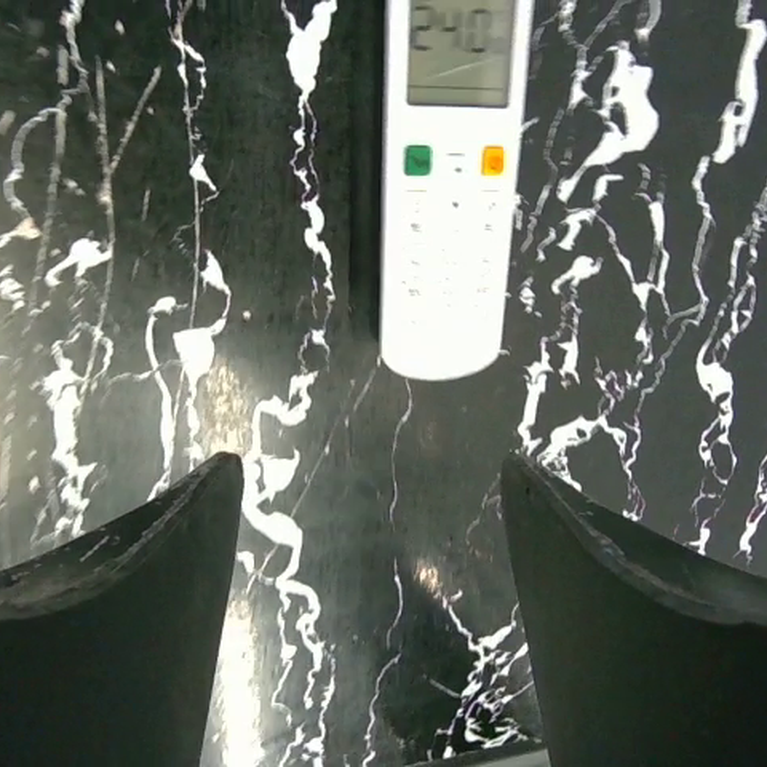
Report fingertip-to-white remote control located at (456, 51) range. No need to be exact. Spell it out. -> fourteen centimetres
